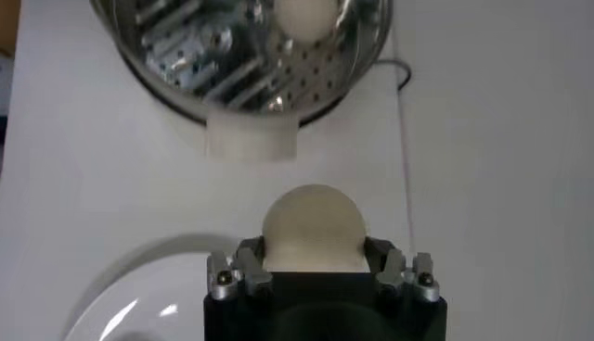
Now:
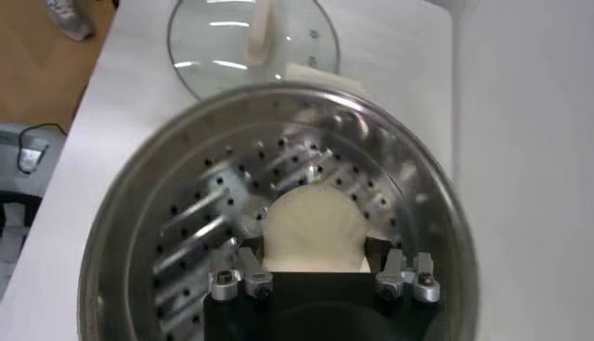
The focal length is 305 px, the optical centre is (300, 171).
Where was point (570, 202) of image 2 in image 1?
out of view
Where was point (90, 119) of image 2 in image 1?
out of view
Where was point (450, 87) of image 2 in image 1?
out of view
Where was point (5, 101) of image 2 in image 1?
out of view
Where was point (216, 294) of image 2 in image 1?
on the gripper
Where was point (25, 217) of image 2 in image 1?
out of view
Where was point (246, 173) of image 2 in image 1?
out of view
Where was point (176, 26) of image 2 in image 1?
out of view
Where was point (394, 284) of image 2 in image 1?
on the gripper
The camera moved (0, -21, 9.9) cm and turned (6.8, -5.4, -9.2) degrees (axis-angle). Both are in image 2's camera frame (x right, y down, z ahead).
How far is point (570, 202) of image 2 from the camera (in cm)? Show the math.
In image 1: out of view, so can't triangulate
Depth by eye: about 36.4 cm
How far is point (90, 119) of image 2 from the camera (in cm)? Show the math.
In image 1: out of view, so can't triangulate
Depth by eye: about 42.9 cm
